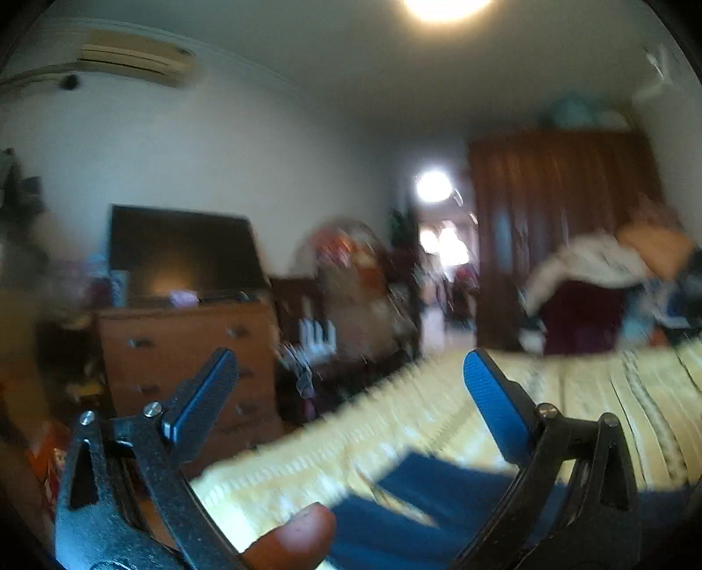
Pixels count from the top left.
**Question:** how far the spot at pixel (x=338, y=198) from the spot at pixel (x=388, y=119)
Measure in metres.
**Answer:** around 1.07m

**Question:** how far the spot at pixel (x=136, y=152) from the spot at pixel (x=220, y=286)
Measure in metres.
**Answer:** around 0.98m

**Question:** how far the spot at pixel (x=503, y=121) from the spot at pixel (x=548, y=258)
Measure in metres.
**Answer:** around 1.50m

